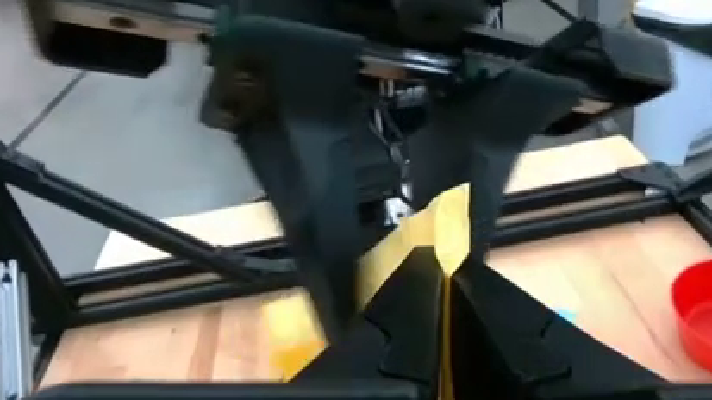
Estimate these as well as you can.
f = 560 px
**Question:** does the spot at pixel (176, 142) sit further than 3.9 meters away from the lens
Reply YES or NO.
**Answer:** NO

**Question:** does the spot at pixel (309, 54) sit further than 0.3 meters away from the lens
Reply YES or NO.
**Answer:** NO

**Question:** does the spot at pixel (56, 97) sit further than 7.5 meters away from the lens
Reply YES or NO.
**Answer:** NO

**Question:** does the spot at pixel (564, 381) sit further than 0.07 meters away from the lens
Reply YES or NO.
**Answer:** NO

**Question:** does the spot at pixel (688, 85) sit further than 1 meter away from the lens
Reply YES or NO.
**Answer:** YES

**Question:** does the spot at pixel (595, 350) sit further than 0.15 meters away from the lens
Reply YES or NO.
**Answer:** NO

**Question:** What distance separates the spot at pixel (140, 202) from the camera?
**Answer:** 2.42 meters

